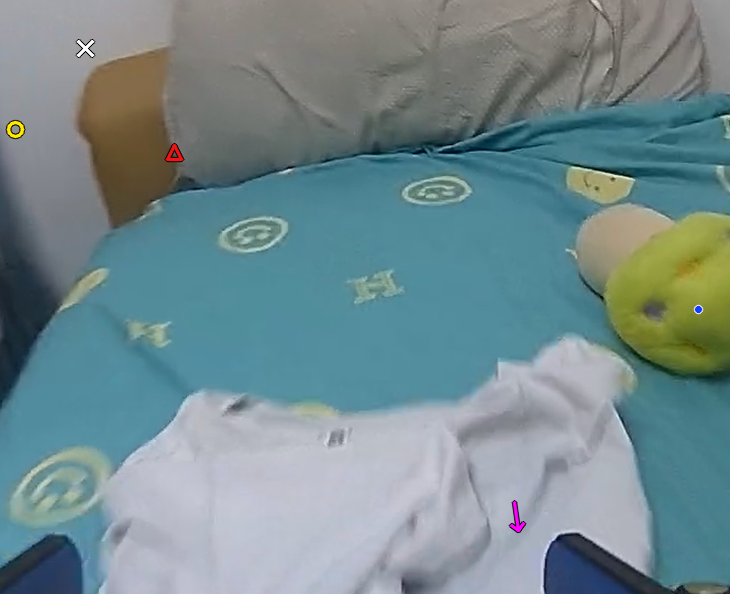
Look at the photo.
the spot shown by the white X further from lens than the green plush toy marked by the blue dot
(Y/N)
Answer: Y
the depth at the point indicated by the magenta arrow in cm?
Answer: 38.1 cm
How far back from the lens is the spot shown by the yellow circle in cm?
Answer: 117.1 cm
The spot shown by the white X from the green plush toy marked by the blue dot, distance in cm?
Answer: 95.5 cm
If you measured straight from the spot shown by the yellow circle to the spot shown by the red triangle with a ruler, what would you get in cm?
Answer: 33.9 cm
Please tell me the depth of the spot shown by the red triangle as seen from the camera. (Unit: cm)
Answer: 102.2 cm
